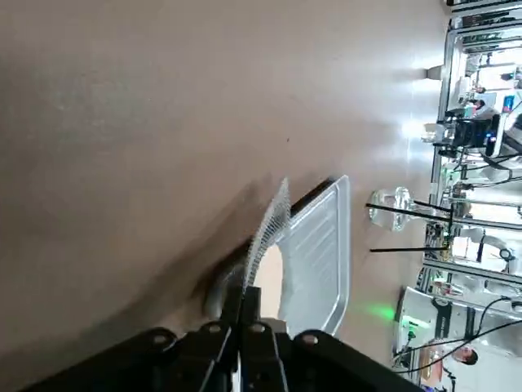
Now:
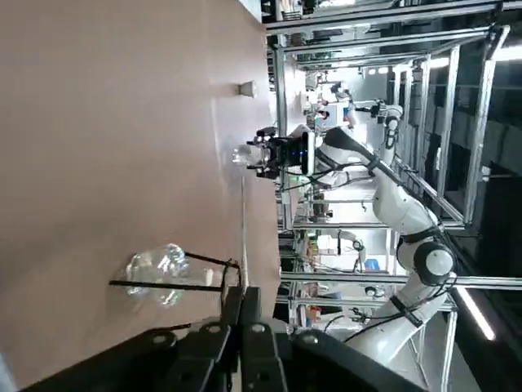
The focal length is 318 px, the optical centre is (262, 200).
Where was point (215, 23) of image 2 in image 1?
[423, 13]
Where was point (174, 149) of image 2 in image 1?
[395, 119]
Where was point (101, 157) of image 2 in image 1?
[374, 117]
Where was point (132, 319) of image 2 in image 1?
[367, 236]
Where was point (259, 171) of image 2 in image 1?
[443, 148]
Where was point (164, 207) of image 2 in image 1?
[386, 163]
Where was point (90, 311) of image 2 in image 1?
[359, 218]
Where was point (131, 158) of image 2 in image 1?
[381, 122]
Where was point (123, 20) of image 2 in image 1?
[391, 21]
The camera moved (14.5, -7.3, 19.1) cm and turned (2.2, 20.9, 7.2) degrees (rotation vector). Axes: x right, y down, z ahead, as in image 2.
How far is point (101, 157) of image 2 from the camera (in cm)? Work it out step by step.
Match in image 1: (374, 117)
Lens distortion: small
With the camera's turn undone = (374, 117) rotated by (-2.2, -20.9, -7.2) degrees = (244, 128)
Disparity in x = 244 - 101 = 143 px
Pixels from centre = 244 - 262 = -18 px
Depth = (focal length * move right - pixels from centre * move ahead) / disparity = (318 * 14.5 - (-18) * 19.1) / 143 = (4611 - (-343.8)) / 143 = 4954.8 / 143 = 34.6 cm
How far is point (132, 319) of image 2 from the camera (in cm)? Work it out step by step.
Match in image 1: (367, 236)
Lens distortion: small
With the camera's turn undone = (367, 236) rotated by (-2.2, -20.9, -7.2) degrees = (252, 241)
Disparity in x = 252 - 132 = 120 px
Pixels from centre = 252 - 262 = -10 px
Depth = (focal length * move right - pixels from centre * move ahead) / disparity = (318 * 14.5 - (-10) * 19.1) / 120 = (4611 - (-191)) / 120 = 4802 / 120 = 40.0 cm
